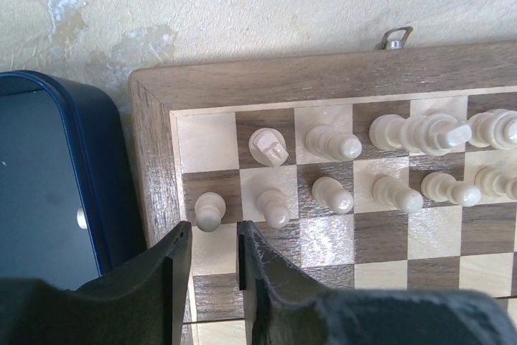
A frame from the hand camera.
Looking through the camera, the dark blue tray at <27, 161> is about 0.186 m away.
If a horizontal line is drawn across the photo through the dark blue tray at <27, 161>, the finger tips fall below it.
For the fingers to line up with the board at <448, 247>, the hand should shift 0.130 m right.
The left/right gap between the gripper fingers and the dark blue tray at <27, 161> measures 0.118 m left.
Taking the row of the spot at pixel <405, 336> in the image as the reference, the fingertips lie above it.
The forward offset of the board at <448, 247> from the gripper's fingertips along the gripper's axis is 0.006 m.
